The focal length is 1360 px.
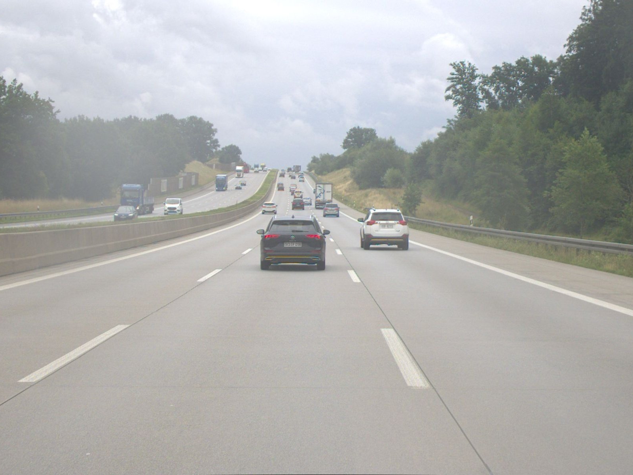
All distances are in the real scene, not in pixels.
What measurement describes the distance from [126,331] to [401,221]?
35.8m

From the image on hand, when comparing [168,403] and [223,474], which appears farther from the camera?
[168,403]

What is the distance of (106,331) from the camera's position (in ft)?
56.5

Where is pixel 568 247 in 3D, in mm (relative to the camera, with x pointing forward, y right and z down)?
(49147, 9121, 383)

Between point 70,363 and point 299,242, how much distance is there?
19693 mm

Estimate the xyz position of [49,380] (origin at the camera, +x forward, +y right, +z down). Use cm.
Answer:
(1238, -244, 130)

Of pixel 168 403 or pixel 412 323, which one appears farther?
pixel 412 323

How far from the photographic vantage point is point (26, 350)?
14964 millimetres

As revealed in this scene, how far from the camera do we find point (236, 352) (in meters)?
15.0

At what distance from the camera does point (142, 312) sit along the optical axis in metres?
20.7

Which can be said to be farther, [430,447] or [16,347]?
[16,347]

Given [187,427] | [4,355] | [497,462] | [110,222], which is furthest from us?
[110,222]

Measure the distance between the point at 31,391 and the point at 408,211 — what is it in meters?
41.6

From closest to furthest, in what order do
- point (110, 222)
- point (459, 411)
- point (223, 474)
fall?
point (223, 474) < point (459, 411) < point (110, 222)

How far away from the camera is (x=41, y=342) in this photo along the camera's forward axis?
625 inches

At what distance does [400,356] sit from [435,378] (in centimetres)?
182

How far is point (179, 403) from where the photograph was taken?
11.0m

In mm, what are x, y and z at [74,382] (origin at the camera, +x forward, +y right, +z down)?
(12191, -2174, 1297)

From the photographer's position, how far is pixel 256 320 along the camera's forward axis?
19273 millimetres

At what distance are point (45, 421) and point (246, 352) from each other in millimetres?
5233

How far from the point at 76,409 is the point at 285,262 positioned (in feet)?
74.7

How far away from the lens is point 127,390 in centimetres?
1172

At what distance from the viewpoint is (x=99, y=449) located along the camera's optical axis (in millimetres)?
8912
